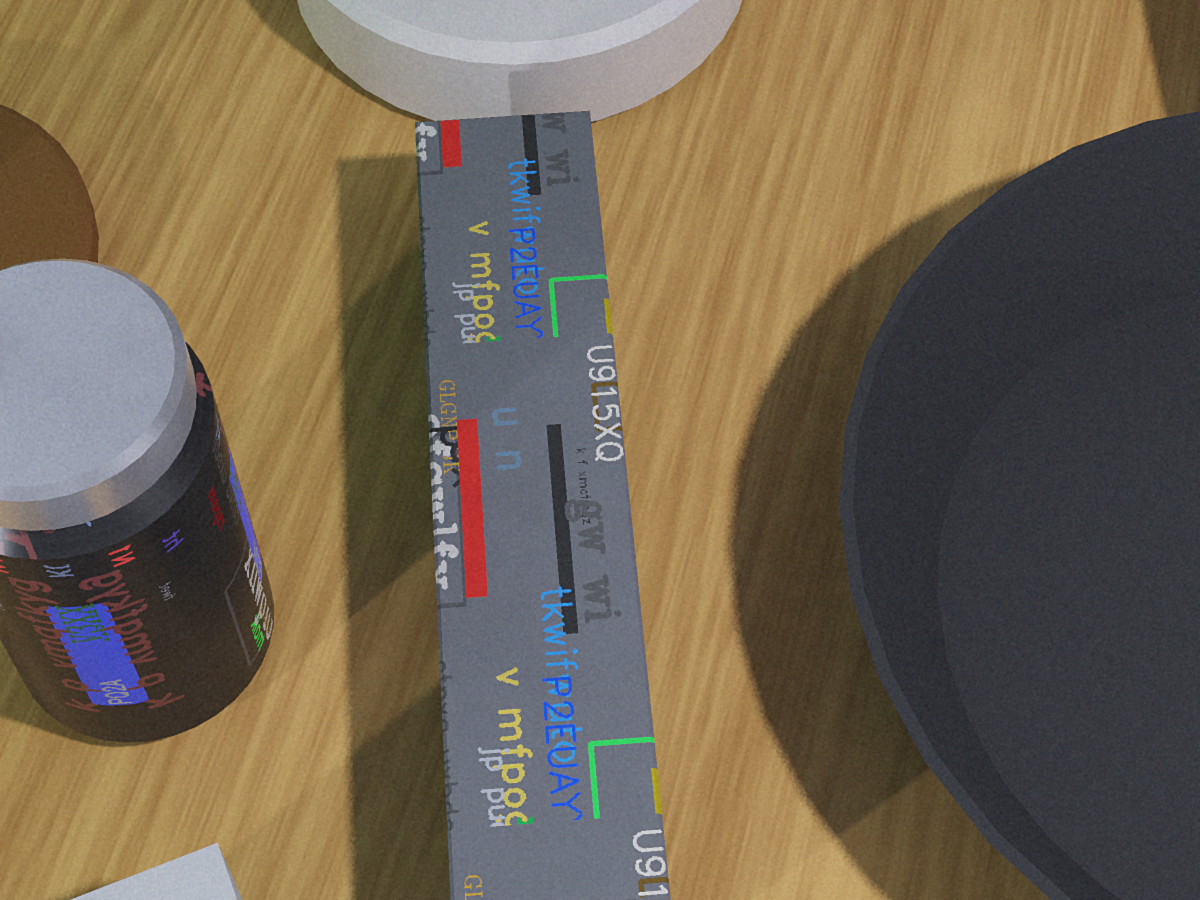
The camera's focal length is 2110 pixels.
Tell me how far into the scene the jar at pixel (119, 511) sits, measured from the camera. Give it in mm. 406mm
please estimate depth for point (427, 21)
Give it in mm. 555mm
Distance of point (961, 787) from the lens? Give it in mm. 431mm
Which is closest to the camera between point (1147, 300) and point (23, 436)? point (23, 436)
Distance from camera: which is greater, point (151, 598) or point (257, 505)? point (257, 505)
